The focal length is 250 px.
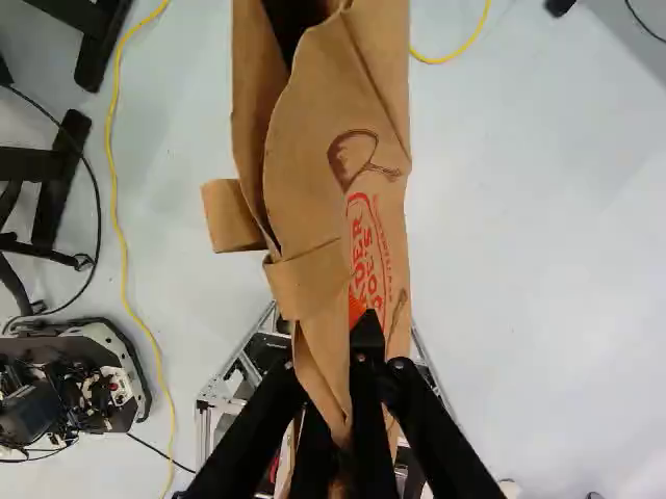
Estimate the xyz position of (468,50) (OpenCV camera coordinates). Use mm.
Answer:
(394, -657, 757)

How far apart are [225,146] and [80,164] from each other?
57.6 cm

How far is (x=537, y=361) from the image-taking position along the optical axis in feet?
3.42

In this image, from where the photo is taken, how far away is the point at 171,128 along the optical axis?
2.820ft

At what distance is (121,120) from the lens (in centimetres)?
85.8

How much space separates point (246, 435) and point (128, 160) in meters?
1.18

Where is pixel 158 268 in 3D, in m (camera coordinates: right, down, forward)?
(-0.746, 0.033, 1.002)

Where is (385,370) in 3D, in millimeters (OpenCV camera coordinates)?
(22, 56, 126)

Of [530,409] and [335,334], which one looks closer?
[335,334]

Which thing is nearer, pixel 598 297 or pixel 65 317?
pixel 598 297

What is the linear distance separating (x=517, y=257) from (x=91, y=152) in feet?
5.37

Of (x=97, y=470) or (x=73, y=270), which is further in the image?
(x=97, y=470)

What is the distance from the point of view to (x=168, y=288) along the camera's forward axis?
102.4 cm

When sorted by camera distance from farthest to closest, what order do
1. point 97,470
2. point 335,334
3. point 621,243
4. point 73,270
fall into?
point 97,470 > point 73,270 > point 621,243 > point 335,334

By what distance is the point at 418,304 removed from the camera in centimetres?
100.1

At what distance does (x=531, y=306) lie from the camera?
3.213ft

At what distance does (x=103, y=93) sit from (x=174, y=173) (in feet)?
1.16

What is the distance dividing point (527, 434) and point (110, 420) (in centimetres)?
188.4

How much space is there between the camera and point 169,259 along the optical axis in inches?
38.99

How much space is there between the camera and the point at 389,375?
123mm

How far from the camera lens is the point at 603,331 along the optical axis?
3.249 ft

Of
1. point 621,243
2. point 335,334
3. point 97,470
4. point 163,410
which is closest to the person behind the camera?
point 335,334

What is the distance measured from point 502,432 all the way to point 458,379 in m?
0.38
